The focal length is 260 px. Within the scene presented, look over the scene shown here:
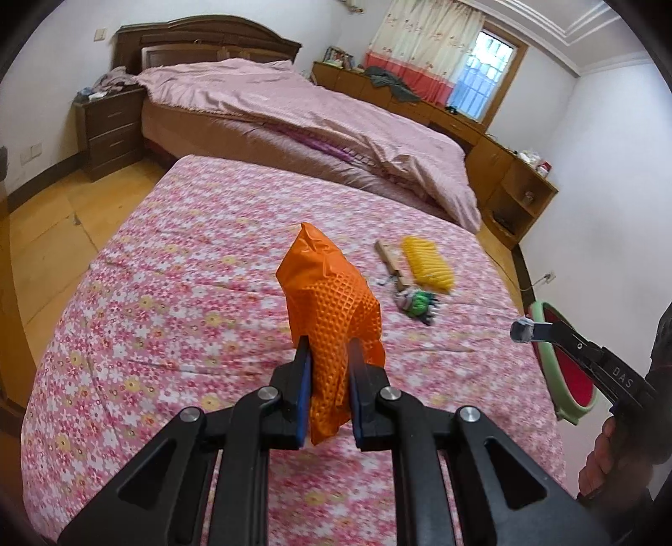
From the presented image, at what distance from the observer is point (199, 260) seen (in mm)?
221

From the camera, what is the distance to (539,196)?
6.012 feet

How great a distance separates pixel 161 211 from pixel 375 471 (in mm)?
332

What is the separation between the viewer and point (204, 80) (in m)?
1.098

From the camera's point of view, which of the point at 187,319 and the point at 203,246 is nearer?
the point at 187,319

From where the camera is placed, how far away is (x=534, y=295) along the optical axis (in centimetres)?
142.6

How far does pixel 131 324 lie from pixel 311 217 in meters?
0.244

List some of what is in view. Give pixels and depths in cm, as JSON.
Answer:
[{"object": "pink quilt", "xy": [315, 114], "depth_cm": 87.4}, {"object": "crumpled orange textured glove", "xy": [332, 294], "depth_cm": 11.3}, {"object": "floral bedspread", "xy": [168, 294], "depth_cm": 18.5}]

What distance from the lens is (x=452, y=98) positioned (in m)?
2.501

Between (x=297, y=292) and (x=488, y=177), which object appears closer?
(x=297, y=292)

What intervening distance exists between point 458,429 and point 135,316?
0.220 m

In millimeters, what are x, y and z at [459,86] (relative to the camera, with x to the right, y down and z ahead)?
(1653, -2493, 2370)

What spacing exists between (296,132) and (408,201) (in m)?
0.482

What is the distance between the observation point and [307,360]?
3.88 inches

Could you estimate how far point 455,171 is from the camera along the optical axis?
0.798 m

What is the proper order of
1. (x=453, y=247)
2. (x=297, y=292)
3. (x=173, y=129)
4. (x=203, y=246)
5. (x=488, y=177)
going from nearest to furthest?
(x=297, y=292)
(x=203, y=246)
(x=453, y=247)
(x=173, y=129)
(x=488, y=177)

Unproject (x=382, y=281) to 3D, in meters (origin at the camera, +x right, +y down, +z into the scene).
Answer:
(0.055, 0.003, 0.283)

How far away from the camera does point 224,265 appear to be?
22.8cm
